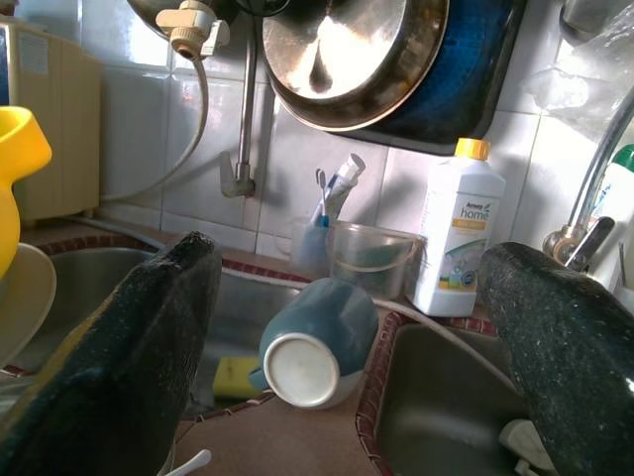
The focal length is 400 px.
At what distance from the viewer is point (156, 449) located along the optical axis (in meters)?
0.064

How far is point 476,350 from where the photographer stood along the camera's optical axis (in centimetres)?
50.6

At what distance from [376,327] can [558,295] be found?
0.277m

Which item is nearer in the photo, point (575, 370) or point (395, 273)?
point (575, 370)

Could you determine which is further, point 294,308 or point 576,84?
point 576,84

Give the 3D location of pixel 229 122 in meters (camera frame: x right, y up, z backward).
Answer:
(-0.144, 0.177, -0.643)

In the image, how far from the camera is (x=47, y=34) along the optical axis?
0.561 meters

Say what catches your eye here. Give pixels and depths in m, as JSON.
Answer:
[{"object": "blue mug", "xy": [314, 343], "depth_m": 0.271}]

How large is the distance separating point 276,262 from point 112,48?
468 millimetres

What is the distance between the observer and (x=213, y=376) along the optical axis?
0.572m

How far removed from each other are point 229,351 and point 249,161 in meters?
0.297

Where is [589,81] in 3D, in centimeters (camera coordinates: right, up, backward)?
(32.4, 17.9, -47.5)

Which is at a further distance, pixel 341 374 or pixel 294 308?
pixel 294 308

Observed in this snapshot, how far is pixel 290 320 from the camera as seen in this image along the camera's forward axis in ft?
0.972

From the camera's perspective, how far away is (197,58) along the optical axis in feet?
1.468

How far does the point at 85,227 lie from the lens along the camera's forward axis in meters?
0.657

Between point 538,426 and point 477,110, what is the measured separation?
1.626 ft

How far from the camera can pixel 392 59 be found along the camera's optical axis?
478 millimetres
